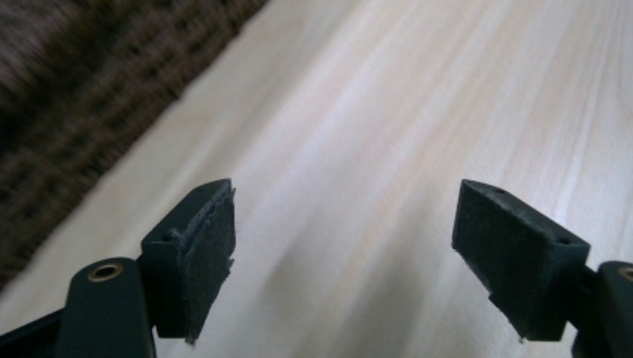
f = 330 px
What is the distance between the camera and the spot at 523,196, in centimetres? 13.3 cm.
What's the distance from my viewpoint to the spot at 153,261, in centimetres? 6.6 cm.
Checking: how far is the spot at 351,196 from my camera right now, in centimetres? 13.9 cm.
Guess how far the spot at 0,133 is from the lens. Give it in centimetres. 10.9 cm.
